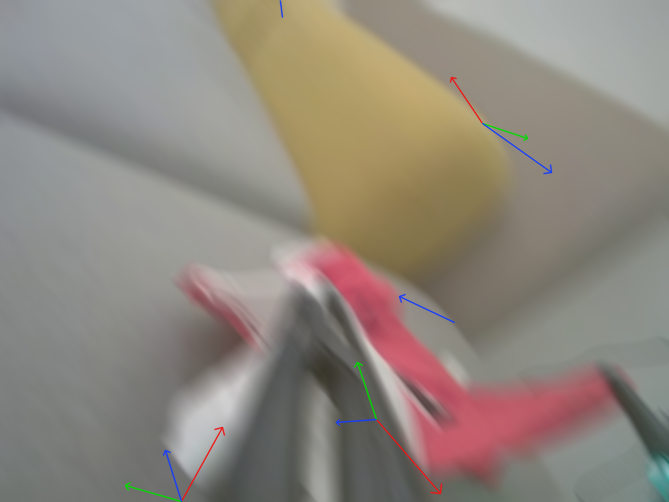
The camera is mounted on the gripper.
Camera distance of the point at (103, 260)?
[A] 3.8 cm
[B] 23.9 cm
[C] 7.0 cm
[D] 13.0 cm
[B] 23.9 cm
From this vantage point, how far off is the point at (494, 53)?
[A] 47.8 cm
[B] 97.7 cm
[B] 97.7 cm
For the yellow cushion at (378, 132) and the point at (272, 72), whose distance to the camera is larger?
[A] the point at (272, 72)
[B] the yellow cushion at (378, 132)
[A] the point at (272, 72)
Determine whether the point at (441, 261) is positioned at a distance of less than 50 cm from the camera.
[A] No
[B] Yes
[A] No
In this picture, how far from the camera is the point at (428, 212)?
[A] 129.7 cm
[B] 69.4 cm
[B] 69.4 cm
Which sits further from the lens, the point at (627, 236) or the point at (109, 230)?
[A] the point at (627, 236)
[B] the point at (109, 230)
[A] the point at (627, 236)
